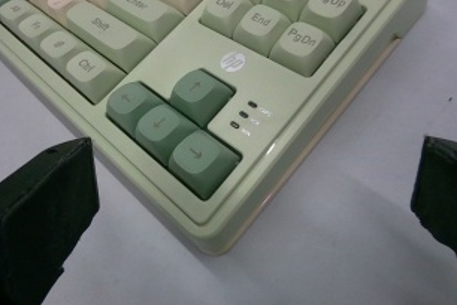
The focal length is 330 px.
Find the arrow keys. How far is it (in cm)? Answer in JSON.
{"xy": [173, 121], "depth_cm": 11.3}
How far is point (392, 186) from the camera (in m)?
0.119
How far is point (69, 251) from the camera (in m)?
0.076
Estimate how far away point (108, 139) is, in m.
0.123
